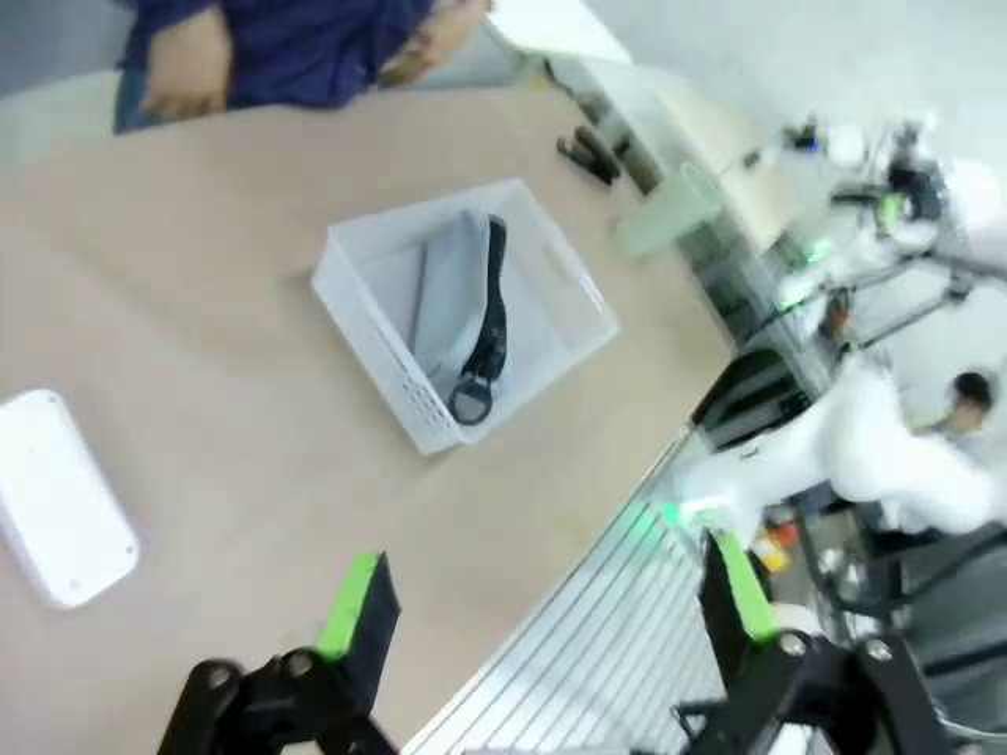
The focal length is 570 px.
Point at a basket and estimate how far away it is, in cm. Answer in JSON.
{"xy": [370, 337], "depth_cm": 48.7}
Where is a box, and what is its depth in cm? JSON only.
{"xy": [55, 500], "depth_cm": 26.7}
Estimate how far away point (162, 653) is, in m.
0.315
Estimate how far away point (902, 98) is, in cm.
255.4
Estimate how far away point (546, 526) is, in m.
0.590
